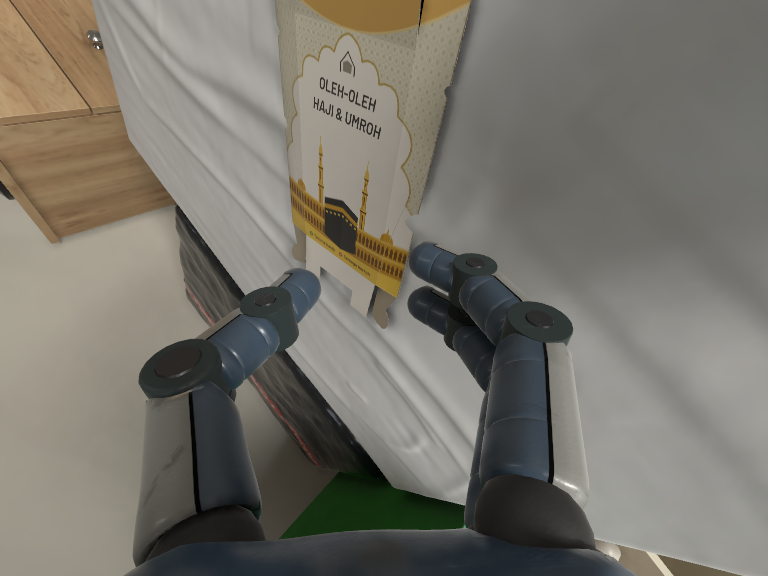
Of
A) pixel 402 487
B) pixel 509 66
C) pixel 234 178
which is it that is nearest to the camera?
pixel 509 66

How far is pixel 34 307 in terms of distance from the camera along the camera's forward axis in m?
0.885

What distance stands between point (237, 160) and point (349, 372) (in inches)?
11.67

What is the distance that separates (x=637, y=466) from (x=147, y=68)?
2.071ft

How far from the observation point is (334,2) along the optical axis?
0.581ft

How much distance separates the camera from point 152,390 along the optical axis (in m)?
0.069

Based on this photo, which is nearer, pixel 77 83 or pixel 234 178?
pixel 234 178

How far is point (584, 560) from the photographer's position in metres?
0.036

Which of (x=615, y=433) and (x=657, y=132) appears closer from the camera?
(x=657, y=132)

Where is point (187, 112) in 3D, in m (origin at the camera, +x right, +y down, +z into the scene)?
(-0.237, -0.212, 0.378)

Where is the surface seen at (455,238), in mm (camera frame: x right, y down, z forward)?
(47, -32, 205)

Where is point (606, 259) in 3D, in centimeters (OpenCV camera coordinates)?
(11.0, -1.4, 15.4)

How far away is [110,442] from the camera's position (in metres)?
0.846

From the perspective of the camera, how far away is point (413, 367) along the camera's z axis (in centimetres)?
31.2

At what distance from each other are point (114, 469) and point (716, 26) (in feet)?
4.052

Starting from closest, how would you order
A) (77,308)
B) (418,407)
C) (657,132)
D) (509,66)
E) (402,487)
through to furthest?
(657,132) < (509,66) < (418,407) < (402,487) < (77,308)

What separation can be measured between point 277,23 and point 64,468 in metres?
1.129

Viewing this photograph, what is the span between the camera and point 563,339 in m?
0.069

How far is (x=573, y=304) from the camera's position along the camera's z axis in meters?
0.177

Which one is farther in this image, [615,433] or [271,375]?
[271,375]

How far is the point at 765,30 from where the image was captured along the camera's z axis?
0.095 meters

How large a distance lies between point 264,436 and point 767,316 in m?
1.139

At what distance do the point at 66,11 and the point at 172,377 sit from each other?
4.153ft
